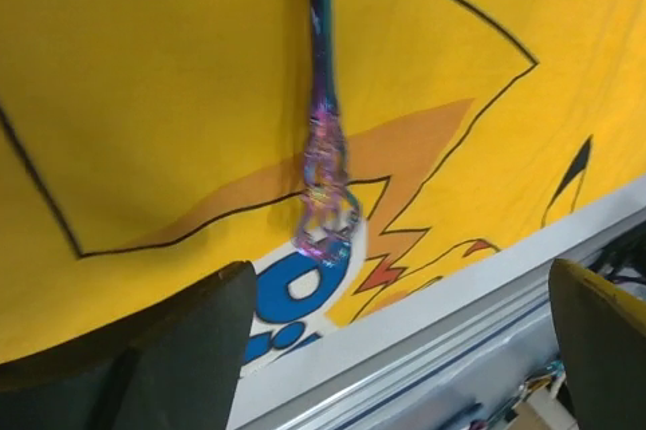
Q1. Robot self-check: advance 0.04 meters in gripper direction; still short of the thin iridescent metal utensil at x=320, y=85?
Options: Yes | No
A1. No

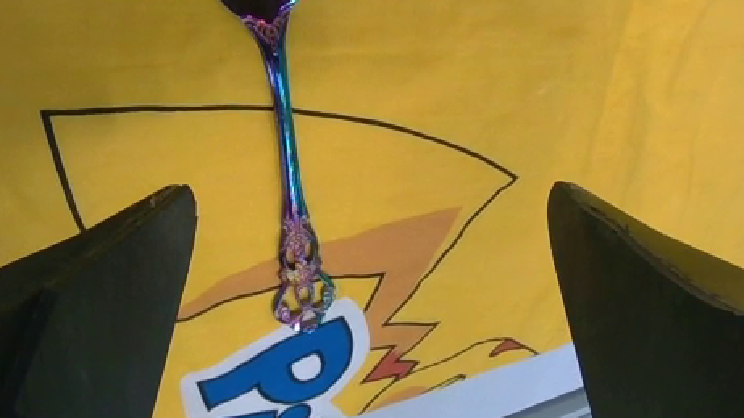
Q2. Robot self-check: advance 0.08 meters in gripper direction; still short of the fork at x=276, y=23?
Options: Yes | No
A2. No

